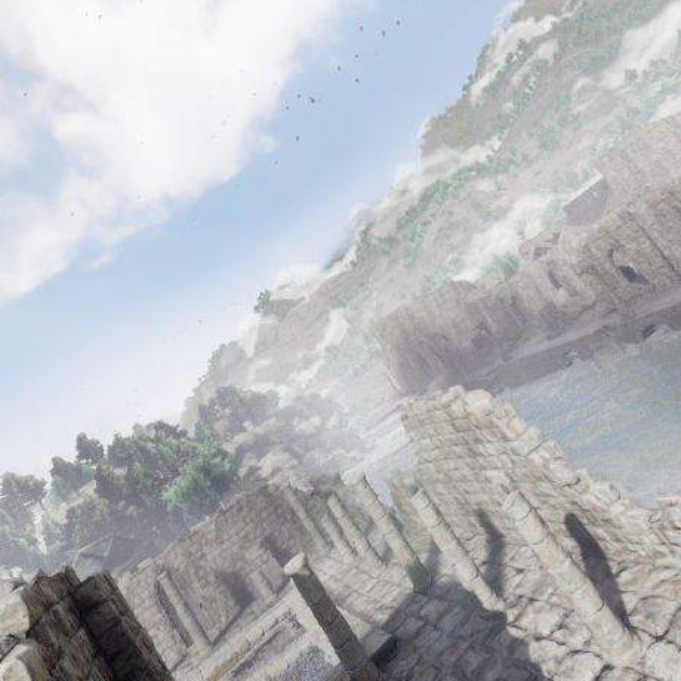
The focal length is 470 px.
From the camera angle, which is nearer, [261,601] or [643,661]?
[643,661]

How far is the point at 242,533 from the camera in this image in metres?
25.8

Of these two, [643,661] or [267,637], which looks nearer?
[643,661]

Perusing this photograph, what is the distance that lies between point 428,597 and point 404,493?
16.0ft

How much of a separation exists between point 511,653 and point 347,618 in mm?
6827

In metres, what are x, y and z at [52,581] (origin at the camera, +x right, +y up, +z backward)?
(-3.76, -3.13, -6.07)

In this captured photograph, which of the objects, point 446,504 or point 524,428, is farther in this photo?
point 446,504

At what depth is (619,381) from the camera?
3184 cm

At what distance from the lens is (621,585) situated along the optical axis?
1064 cm

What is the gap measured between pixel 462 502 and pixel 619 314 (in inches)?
1177

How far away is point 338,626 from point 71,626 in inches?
260

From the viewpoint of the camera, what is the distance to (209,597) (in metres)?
24.4

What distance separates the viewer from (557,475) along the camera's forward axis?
11.9 meters

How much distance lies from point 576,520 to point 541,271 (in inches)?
2283

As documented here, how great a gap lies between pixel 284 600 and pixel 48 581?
17.2 m

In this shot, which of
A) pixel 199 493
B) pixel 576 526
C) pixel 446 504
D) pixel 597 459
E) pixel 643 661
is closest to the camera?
pixel 643 661

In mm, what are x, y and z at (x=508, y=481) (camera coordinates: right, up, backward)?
(4539, -3852, -13353)

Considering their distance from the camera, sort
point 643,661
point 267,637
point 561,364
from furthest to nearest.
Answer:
point 561,364 → point 267,637 → point 643,661

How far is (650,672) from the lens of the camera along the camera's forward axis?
851 cm

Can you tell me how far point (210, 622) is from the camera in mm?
24299

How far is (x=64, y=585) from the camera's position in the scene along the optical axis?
6.49 meters

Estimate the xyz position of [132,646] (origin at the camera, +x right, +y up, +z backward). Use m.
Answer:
(-2.93, -4.28, -6.63)

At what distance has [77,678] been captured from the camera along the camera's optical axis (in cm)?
500
